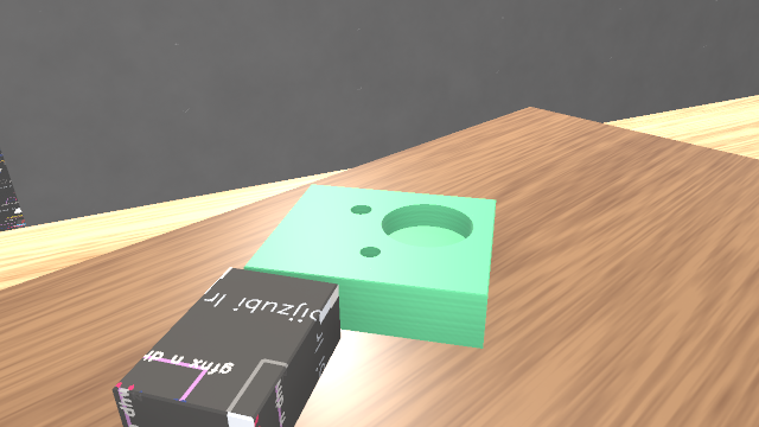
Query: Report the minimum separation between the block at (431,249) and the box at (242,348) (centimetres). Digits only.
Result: 0.4
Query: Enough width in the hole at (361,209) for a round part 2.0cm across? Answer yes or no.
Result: no
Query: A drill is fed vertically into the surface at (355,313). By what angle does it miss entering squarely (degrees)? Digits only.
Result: 90
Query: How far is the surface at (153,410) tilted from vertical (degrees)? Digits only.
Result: 0
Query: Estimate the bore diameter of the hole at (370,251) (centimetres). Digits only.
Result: 1.0
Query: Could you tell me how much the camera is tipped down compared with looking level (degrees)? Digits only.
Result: 27
